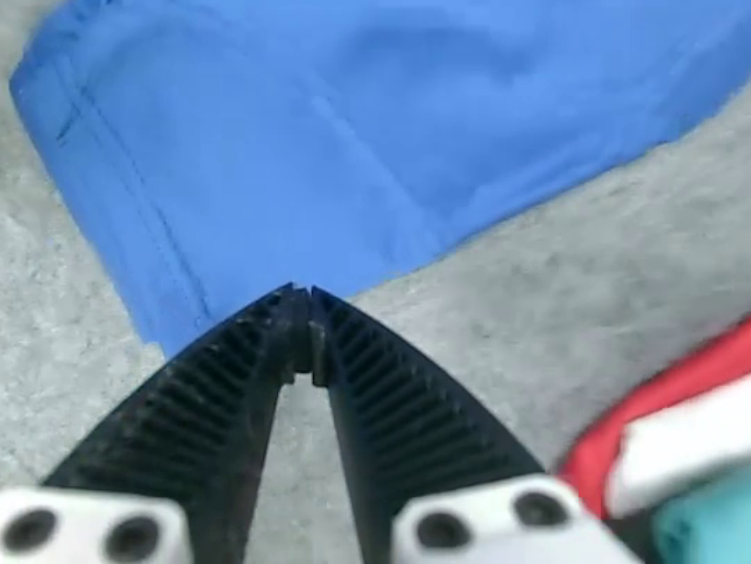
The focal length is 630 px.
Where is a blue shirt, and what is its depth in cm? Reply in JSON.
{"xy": [370, 78], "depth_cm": 20.2}
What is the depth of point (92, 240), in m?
0.22
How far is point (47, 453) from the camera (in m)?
0.25
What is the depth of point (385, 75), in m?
0.20
